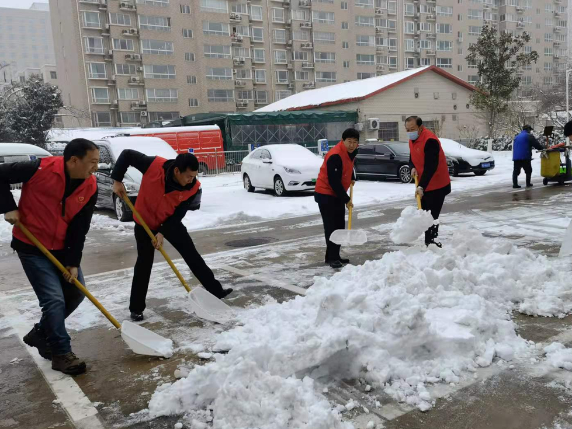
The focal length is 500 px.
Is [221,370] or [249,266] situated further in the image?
[249,266]

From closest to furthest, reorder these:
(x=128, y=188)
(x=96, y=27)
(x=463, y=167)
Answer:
(x=128, y=188) < (x=463, y=167) < (x=96, y=27)

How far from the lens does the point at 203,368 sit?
10.2ft

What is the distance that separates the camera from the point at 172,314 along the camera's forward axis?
16.1ft

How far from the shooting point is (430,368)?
3.34 meters

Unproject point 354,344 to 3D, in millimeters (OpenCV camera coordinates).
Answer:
(465, 882, 3416)

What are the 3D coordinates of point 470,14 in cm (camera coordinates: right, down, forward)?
(2634, -2849, 7177)

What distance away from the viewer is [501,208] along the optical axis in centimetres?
1059

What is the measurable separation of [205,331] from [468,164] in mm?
15473

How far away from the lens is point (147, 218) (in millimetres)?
4754

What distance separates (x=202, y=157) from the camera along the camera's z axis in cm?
2214

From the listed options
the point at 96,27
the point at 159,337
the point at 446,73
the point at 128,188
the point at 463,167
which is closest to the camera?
the point at 159,337

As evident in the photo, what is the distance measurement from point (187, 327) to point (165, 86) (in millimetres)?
48118

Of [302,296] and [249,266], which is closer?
[302,296]

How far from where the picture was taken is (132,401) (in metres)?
3.22

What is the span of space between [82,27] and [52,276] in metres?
49.8

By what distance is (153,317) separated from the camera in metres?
4.87

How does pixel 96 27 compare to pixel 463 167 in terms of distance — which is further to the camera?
pixel 96 27

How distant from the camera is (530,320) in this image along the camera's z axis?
4225 mm

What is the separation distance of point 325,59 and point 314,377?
59.3 meters

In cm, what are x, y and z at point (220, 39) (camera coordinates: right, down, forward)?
(-673, -1804, 5201)

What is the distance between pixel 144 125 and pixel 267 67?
18.7 m

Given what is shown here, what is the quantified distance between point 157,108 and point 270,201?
38.8 metres
